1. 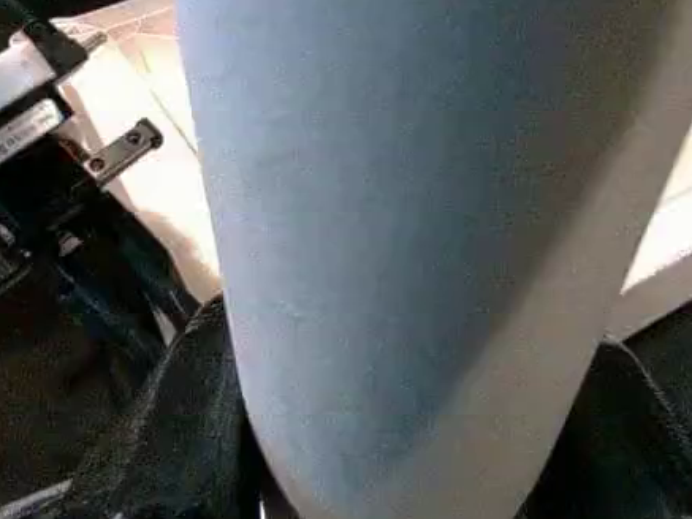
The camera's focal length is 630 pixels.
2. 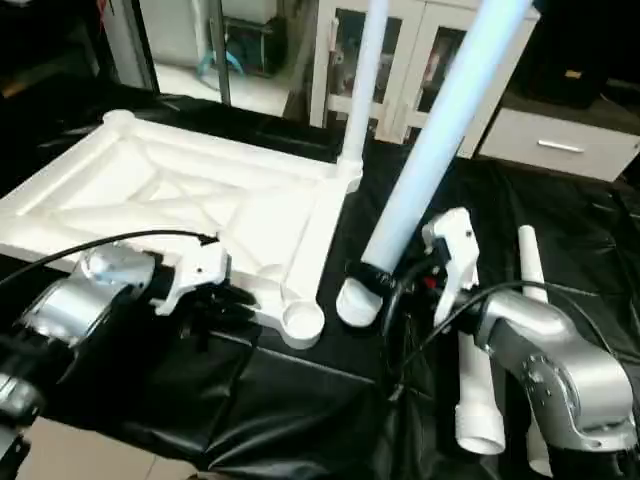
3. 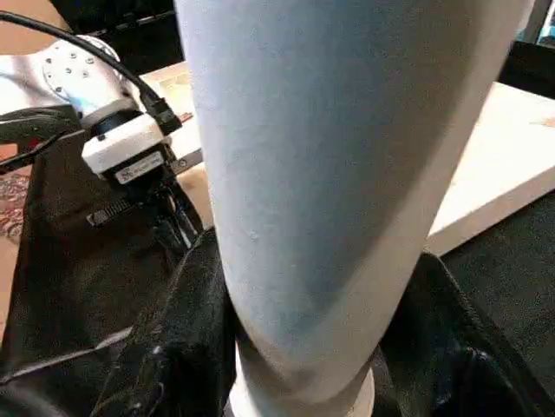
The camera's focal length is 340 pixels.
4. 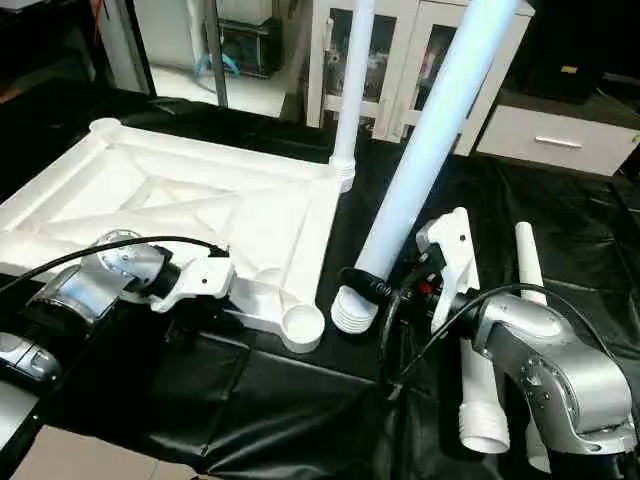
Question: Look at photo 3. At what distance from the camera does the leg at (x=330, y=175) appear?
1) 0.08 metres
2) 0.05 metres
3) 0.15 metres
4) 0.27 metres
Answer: 2

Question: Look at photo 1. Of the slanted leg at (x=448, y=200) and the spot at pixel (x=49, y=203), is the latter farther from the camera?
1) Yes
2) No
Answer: 1

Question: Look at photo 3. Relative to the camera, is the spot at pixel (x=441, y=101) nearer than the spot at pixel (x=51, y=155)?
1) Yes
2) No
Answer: 1

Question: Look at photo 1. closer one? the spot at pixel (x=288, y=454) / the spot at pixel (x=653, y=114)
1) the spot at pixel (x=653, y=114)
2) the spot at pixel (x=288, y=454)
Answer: 1

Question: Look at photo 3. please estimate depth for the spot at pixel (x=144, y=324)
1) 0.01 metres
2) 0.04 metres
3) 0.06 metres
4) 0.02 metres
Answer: 3

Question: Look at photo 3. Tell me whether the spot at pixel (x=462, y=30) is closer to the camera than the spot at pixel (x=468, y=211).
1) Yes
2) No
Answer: 1

